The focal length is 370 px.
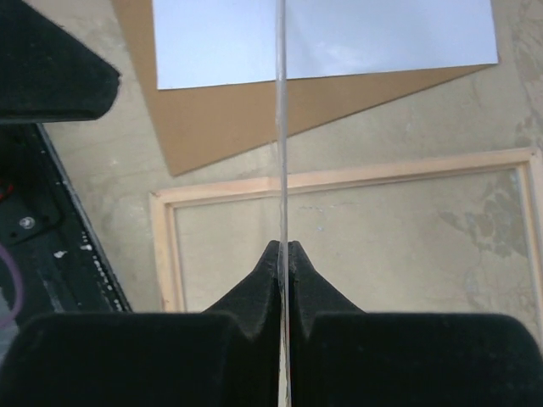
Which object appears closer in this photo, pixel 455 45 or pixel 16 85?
pixel 16 85

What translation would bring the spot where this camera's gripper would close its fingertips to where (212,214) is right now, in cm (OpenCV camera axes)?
(-7.2, -0.5, 27.5)

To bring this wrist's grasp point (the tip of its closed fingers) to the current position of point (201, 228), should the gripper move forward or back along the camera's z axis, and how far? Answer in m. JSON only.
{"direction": "forward", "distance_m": 0.275}

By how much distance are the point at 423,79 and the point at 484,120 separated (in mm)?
86

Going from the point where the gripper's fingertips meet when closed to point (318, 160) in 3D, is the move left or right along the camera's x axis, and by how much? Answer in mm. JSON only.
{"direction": "right", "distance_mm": 49}

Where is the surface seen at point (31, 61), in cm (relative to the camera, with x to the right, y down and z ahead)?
(-5.2, -3.1, 8.3)

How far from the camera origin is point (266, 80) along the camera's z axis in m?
0.43

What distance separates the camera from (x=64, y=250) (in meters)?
0.42

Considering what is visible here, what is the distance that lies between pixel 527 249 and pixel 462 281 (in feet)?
0.27

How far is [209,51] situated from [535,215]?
1.356ft

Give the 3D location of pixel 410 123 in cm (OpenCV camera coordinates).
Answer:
(16.1, -9.3, 42.0)

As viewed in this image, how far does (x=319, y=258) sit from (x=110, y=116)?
0.29m

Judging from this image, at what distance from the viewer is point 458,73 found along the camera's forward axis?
418mm

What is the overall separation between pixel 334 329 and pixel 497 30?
20.29 inches

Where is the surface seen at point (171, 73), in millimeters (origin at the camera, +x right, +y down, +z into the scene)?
(-115, -150, 433)

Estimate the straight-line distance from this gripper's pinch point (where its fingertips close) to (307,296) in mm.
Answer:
62

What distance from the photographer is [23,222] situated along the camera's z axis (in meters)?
0.42

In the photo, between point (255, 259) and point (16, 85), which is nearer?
point (16, 85)

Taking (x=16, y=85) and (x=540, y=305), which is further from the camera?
(x=540, y=305)

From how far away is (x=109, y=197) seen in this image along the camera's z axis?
431 millimetres

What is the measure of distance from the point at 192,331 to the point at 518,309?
1.583 feet

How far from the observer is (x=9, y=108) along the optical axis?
7.9cm

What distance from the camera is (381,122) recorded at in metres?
0.42

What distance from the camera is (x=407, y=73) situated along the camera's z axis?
0.42 meters

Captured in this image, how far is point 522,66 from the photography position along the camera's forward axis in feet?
1.37
